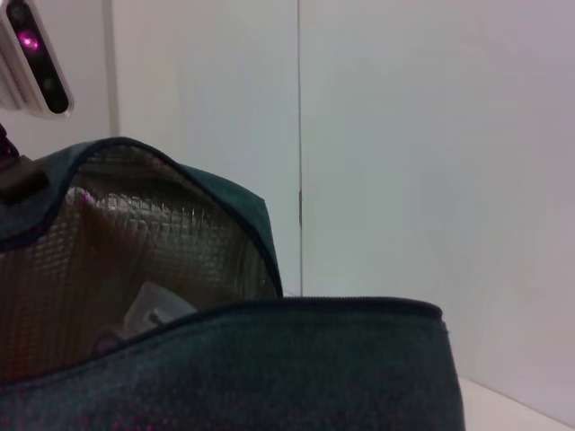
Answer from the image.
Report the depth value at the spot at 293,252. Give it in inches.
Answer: 27.6
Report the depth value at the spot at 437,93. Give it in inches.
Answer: 18.9
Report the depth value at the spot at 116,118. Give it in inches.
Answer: 49.6
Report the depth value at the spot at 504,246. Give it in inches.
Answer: 17.5
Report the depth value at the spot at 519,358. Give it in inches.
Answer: 17.7
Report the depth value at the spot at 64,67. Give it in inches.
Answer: 50.1
